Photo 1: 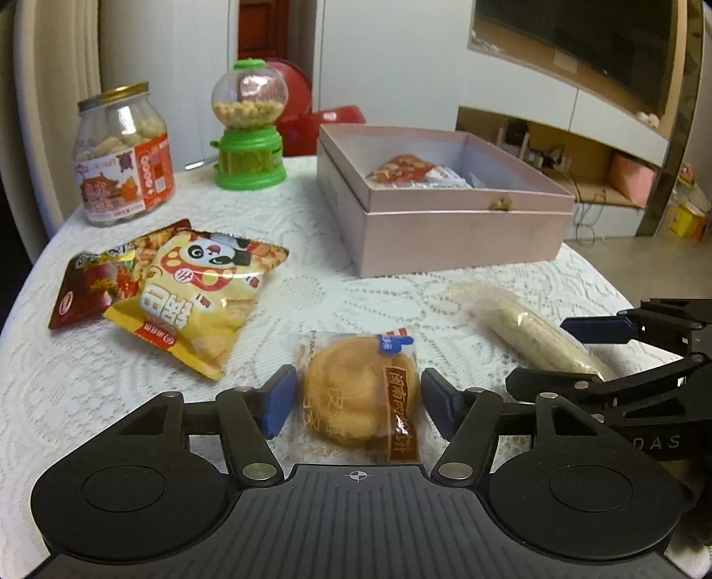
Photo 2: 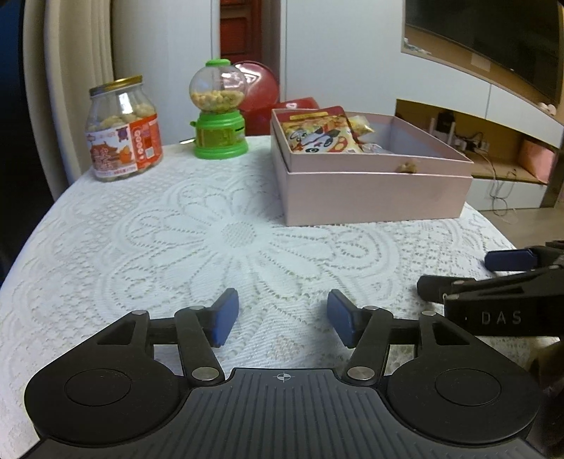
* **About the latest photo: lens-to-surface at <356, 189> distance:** 217 mm
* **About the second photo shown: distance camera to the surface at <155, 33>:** 493 mm
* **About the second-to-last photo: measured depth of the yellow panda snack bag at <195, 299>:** 167 mm
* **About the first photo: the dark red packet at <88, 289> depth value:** 183 mm
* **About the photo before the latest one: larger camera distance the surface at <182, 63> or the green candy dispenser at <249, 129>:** The surface at <182, 63>
